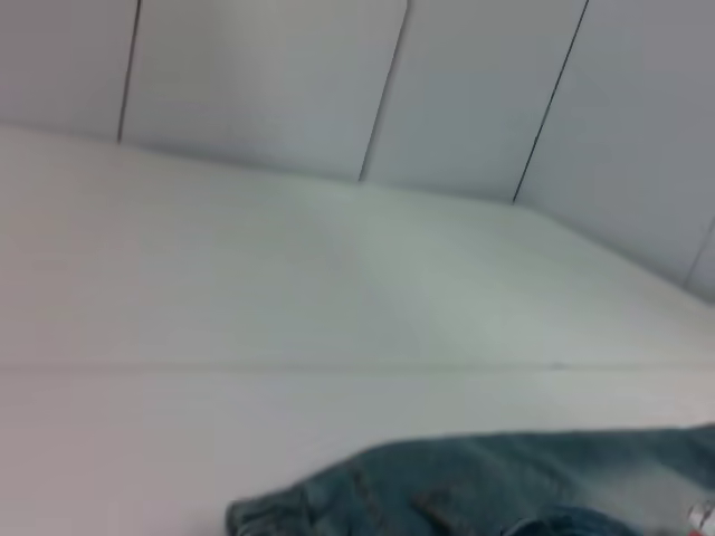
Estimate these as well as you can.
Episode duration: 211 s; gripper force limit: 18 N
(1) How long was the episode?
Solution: The episode lasted 211 s.
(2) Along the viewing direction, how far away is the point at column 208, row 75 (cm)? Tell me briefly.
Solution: Somewhere near 95.9 centimetres.
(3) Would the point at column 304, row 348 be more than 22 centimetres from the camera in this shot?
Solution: Yes.
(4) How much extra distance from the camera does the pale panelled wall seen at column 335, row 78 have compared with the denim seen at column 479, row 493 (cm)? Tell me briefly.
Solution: 64.1 centimetres farther.
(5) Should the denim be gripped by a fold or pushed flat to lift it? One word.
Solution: Fold
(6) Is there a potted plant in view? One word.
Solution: No
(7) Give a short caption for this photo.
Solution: Blue denim on a white surface
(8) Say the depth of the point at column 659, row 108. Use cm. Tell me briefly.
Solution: Looks like 114.0 centimetres.
